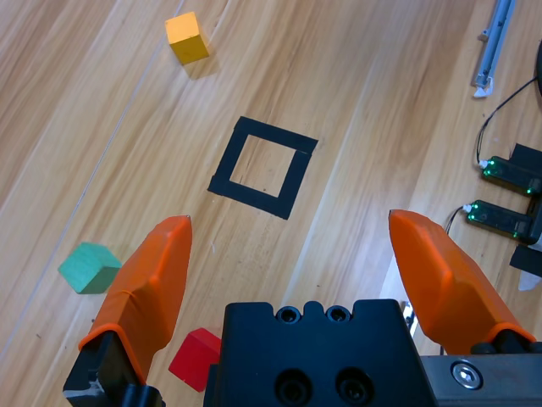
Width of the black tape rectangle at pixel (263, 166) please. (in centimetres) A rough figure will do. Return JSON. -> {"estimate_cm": 10}
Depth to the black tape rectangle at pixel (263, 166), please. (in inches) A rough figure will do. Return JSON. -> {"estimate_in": 16}
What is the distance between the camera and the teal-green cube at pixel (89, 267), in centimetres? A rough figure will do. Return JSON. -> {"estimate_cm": 35}
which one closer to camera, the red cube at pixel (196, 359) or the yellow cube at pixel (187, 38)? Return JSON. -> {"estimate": "red cube"}
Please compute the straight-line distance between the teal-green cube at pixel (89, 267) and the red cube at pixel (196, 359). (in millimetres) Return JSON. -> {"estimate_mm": 152}
